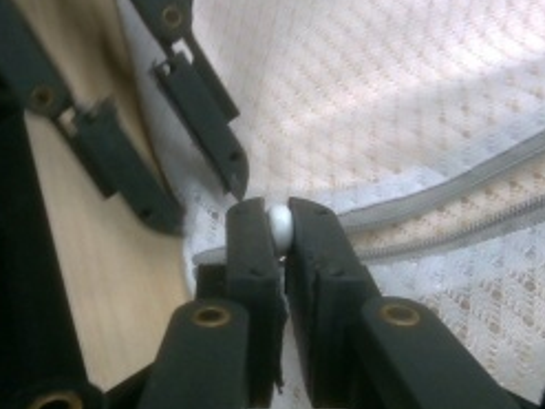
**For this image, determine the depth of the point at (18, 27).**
approx. 4.0 inches

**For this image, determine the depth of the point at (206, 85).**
approx. 5.2 inches

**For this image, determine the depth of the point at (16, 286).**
approx. 7.5 inches

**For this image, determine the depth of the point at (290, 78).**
approx. 6.2 inches

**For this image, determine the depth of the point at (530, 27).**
approx. 6.3 inches

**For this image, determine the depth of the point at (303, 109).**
approx. 6.1 inches

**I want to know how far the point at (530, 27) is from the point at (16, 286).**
approx. 8.3 inches

